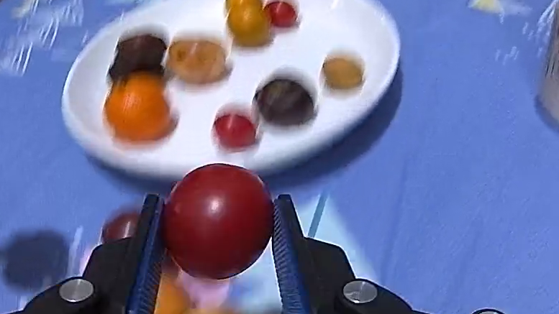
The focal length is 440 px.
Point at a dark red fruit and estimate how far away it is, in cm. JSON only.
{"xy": [219, 228], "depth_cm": 10.9}
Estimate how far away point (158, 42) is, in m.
0.339
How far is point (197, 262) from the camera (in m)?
0.110
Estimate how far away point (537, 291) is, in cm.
16.3
